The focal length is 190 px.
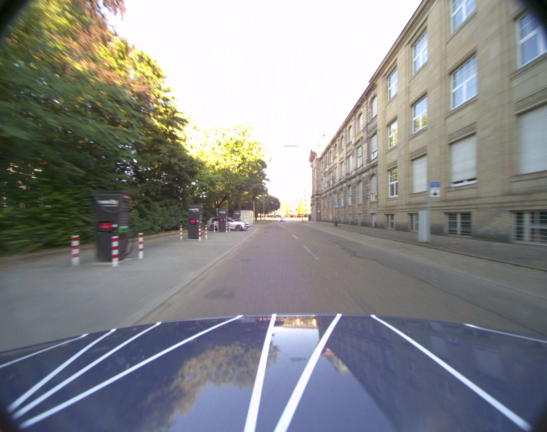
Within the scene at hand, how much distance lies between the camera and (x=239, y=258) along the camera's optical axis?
25.4 ft

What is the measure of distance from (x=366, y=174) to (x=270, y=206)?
4463 cm

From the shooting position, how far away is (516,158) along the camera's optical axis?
329 inches

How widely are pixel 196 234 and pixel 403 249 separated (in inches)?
472

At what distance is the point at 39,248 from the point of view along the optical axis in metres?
7.13

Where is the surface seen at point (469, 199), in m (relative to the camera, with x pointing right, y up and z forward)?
(10.47, 1.01, 10.33)

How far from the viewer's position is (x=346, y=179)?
28504 mm

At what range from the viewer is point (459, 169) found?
11155mm

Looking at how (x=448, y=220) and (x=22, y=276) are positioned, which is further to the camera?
(x=448, y=220)

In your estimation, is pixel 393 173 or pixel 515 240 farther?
pixel 393 173

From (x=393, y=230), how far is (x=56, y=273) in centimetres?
2050

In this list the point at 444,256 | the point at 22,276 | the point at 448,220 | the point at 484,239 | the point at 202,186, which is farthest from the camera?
the point at 202,186

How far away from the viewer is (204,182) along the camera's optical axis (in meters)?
18.3

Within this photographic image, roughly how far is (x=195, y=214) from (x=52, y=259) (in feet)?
21.5

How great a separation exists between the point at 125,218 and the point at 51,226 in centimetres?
418

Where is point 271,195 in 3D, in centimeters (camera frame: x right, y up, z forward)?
(-112, 818, 6964)

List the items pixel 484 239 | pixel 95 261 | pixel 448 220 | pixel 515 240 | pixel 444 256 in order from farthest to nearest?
pixel 448 220 > pixel 484 239 > pixel 515 240 > pixel 444 256 > pixel 95 261

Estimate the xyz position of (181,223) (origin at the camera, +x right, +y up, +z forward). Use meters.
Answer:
(-9.45, -0.51, 19.45)

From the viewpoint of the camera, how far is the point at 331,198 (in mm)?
37358

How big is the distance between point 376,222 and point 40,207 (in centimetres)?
2292

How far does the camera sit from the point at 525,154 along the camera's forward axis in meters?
8.12

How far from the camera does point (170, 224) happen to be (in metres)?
16.1

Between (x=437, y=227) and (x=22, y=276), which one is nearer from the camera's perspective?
(x=22, y=276)
